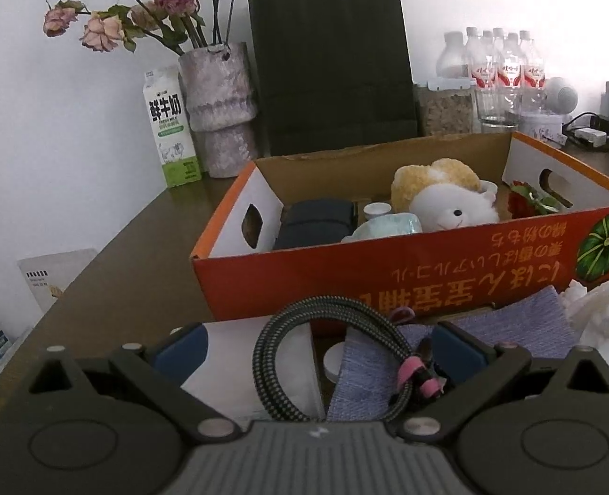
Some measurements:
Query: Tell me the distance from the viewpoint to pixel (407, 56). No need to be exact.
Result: 49 centimeters
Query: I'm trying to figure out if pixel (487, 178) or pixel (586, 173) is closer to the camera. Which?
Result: pixel (586, 173)
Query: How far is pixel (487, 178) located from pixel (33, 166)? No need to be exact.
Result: 107 centimeters
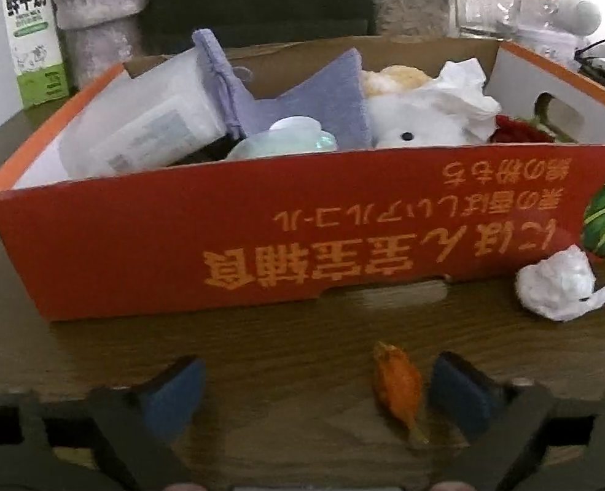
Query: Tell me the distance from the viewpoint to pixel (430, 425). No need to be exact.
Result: 15 centimeters
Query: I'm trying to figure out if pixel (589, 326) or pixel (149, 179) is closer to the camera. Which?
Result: pixel (149, 179)
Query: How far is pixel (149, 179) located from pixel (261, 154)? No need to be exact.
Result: 5 centimeters
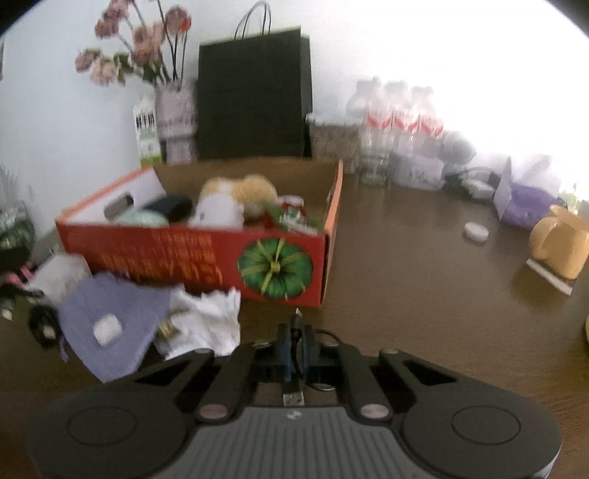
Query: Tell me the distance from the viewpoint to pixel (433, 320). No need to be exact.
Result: 22 centimeters
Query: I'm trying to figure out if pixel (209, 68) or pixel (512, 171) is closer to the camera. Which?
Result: pixel (512, 171)
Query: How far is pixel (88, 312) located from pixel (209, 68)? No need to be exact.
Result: 56 centimeters
